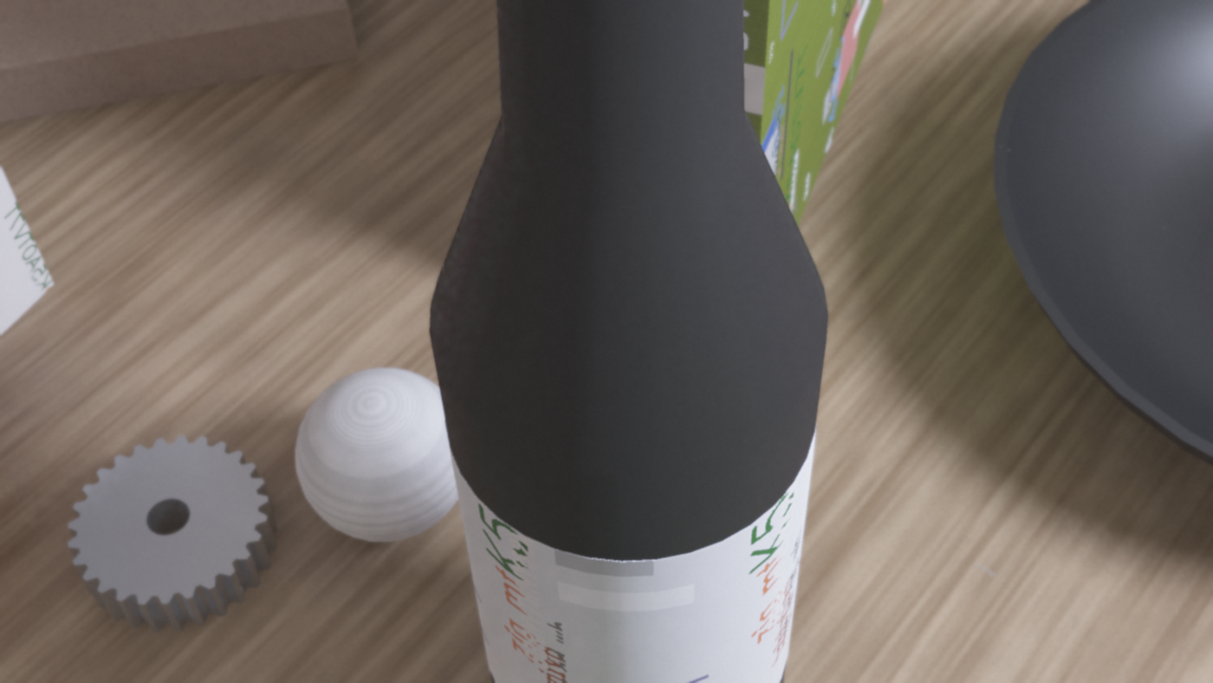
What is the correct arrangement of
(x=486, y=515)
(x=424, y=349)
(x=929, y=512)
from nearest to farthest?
1. (x=486, y=515)
2. (x=929, y=512)
3. (x=424, y=349)

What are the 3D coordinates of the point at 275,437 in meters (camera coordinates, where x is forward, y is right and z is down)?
(0.401, -0.082, 0.024)

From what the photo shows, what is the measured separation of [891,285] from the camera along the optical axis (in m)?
0.426

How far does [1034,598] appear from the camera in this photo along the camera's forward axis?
0.367 meters

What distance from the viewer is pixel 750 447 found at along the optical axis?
230 millimetres

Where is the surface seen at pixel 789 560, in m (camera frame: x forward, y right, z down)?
(0.273, 0.031, 0.037)

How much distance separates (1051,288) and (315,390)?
0.600 ft

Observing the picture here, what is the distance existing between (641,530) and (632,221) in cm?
5.3

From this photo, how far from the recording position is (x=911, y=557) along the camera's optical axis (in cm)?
37.5

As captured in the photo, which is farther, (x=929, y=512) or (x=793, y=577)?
(x=929, y=512)

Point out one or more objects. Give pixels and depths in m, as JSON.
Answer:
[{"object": "ball", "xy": [377, 455], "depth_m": 0.353}]

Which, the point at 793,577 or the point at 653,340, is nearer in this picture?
the point at 653,340

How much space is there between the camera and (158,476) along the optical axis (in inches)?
14.93

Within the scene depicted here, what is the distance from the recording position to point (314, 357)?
1.366 ft

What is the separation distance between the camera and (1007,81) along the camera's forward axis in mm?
473

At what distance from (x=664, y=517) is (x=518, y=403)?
0.093 ft

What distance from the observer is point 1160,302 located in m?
0.414

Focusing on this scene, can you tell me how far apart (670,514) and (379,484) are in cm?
13.3
